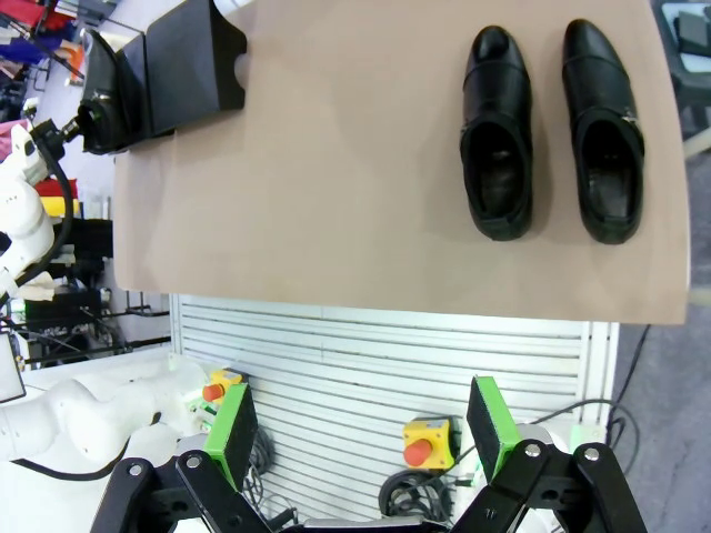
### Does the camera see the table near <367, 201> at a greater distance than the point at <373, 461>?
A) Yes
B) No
B

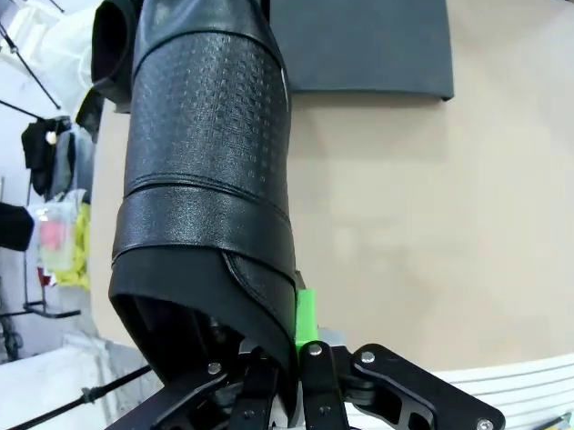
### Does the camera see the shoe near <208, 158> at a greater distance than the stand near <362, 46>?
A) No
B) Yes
A

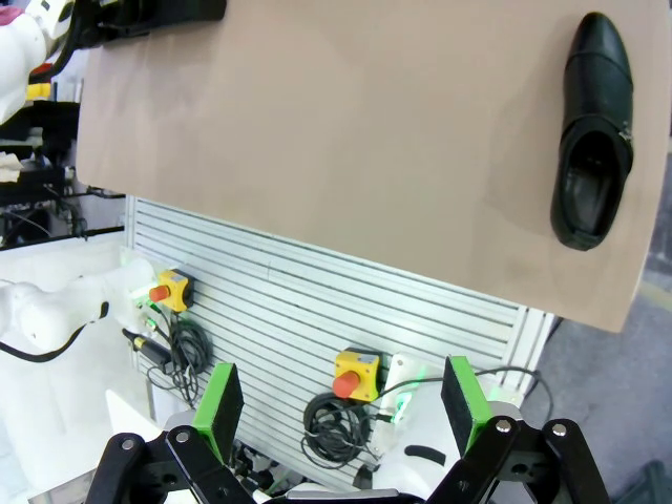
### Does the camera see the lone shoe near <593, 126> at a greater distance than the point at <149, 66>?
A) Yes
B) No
B

